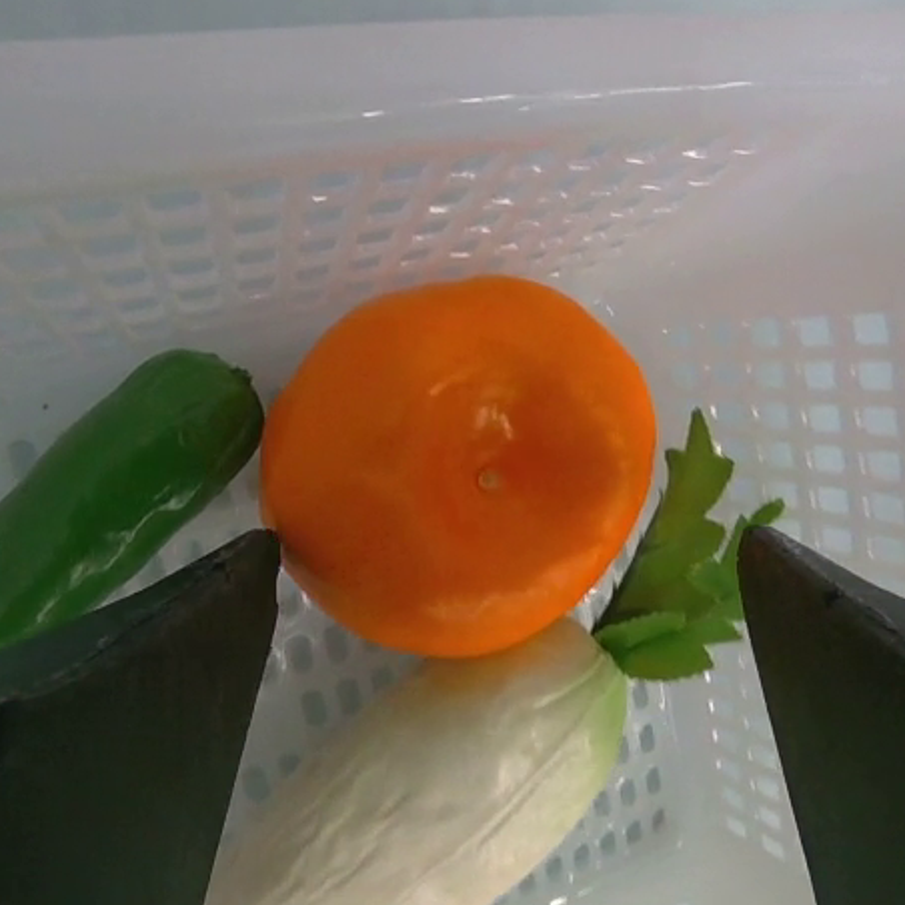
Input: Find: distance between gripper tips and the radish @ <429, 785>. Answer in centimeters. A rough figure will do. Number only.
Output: 6
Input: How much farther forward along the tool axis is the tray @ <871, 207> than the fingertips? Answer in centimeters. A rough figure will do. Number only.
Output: 5
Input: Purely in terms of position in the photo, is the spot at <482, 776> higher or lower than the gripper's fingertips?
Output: lower
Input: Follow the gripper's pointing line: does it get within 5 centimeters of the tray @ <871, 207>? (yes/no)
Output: no
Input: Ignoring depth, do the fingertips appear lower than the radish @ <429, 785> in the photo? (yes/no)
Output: no
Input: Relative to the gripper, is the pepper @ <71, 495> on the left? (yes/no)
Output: yes
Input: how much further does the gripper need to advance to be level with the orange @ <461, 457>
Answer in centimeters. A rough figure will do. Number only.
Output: 1
